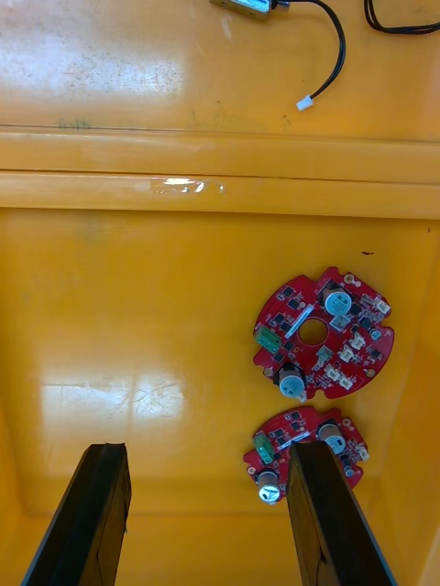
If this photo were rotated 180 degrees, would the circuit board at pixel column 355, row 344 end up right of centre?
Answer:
No
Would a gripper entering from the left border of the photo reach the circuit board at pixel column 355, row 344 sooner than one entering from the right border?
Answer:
No
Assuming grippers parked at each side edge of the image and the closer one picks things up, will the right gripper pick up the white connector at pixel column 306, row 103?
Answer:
Yes
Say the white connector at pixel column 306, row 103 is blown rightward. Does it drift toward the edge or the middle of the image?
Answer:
The edge
